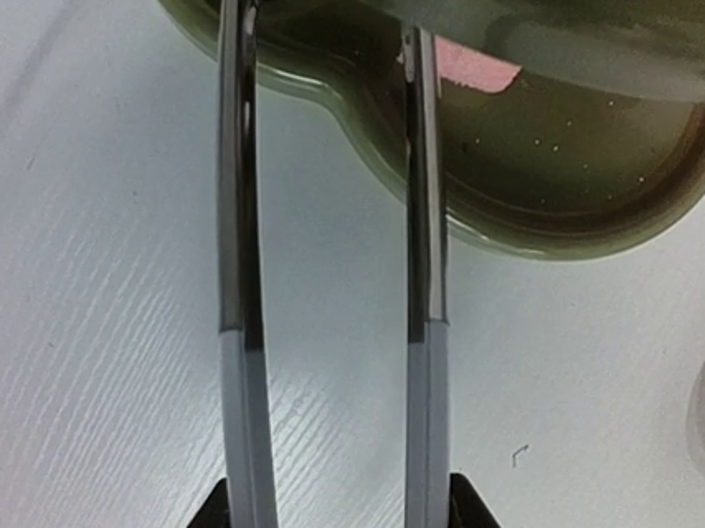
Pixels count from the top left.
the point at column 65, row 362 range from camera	0.185 metres
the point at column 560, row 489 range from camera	0.201 metres
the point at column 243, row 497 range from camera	0.075 metres
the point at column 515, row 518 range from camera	0.201 metres
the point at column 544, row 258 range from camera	0.182 metres
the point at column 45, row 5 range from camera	0.173 metres
